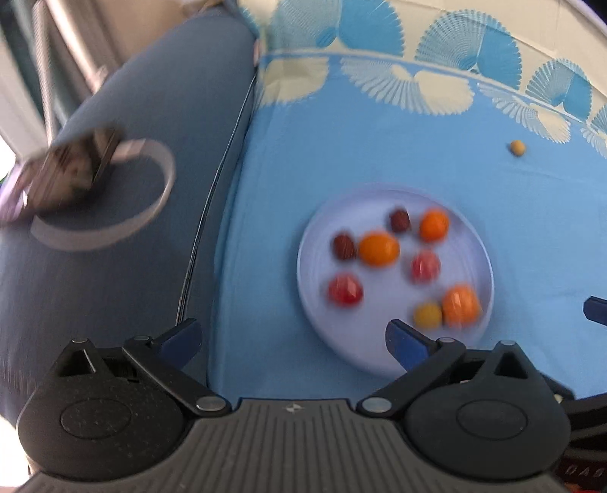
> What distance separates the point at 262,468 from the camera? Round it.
4 centimetres
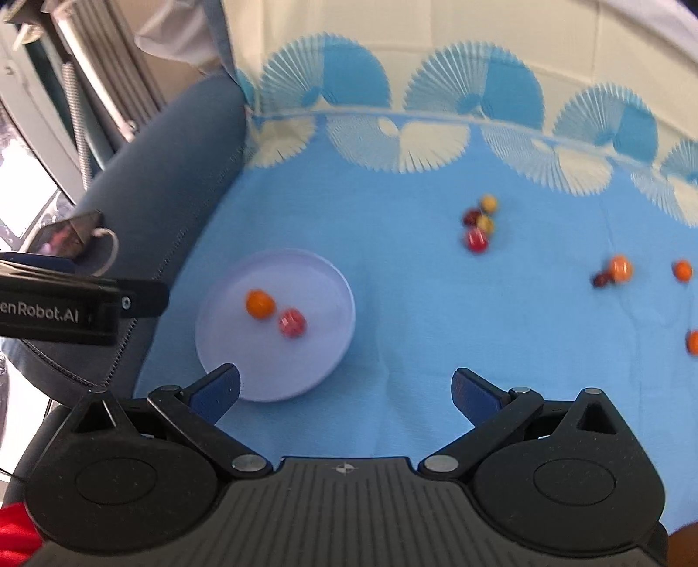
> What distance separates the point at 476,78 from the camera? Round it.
47 centimetres
